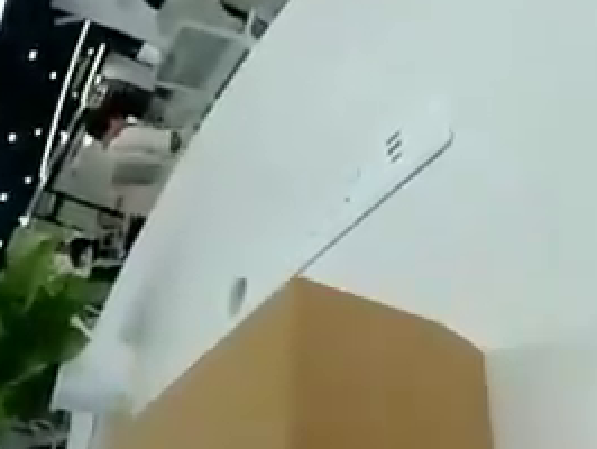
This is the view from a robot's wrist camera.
Judging from the image, how far is the green plant at (14, 337) from the spot at (243, 25)? -> 2253 millimetres.
Need depth of the green plant at (14, 337) from the camera. -> 618 millimetres.
I'd like to know which is nearer the camera: the spot at (12, 72) or the spot at (129, 331). -> The spot at (129, 331).
What is the direct line distance between the spot at (223, 376) and the spot at (129, 331)? -> 827 millimetres.
Distance of the spot at (223, 376) from the lens? -> 156 millimetres.
From where this photo was taken, how far away is the spot at (324, 16)? -> 546 millimetres.
